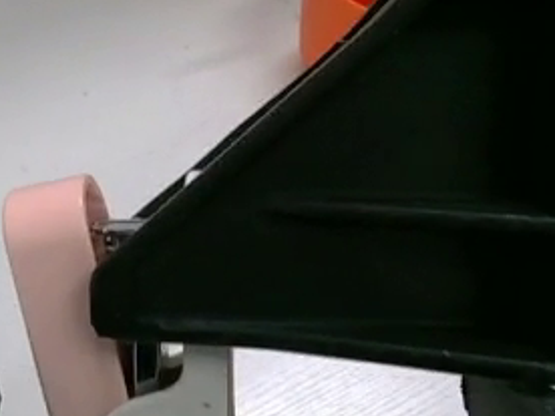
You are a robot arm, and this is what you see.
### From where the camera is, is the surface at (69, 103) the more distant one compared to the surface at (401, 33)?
yes

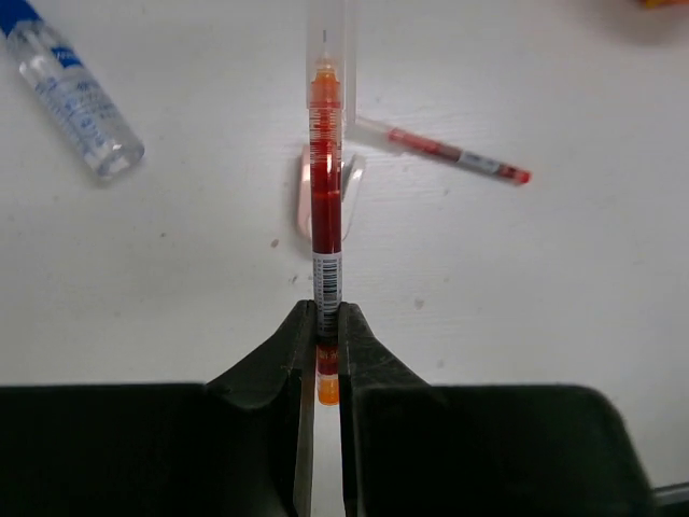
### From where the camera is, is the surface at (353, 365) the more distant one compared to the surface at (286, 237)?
no

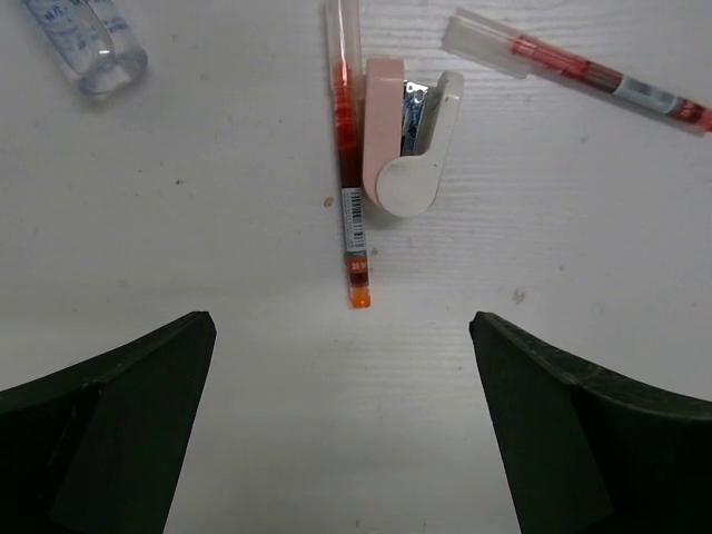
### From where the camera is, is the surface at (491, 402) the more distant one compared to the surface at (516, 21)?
no

